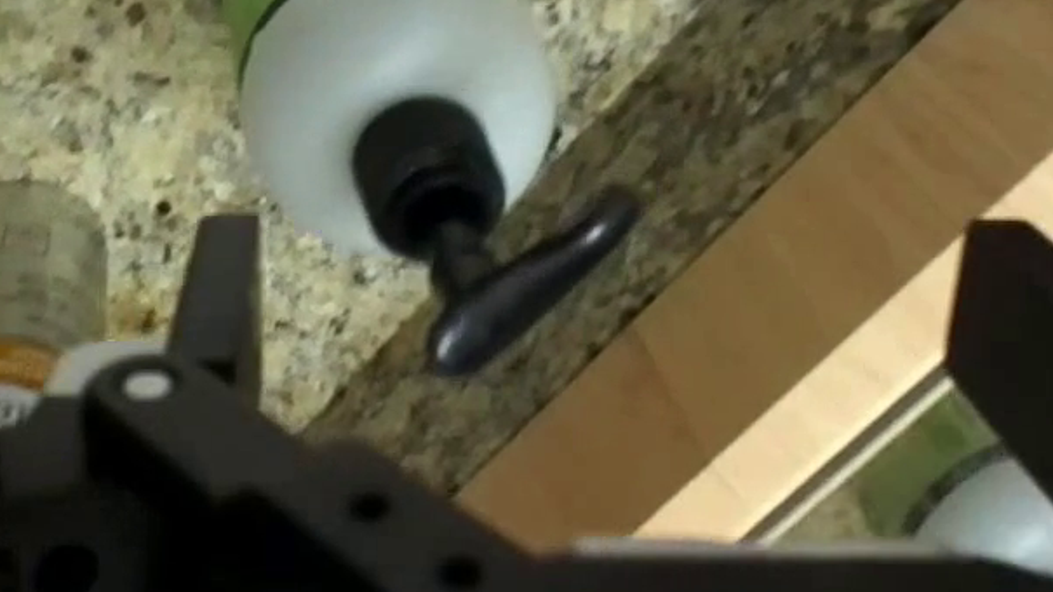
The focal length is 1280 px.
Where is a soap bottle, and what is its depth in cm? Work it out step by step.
Pixel: (397, 80)
Opposite edges: (267, 185), (526, 6)
Apparent size = sqrt((526 - 267)^2 + (185 - 6)^2) = 315 px
Physical size ≈ 6.4 cm
Depth = focal length * physical size / apparent size = 1280 * 6.4 / 315 = 26.0 cm
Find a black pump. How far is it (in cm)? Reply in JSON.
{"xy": [427, 176], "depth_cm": 23.2}
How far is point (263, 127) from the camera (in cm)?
25.8
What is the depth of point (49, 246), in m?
0.360
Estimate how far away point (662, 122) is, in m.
0.377
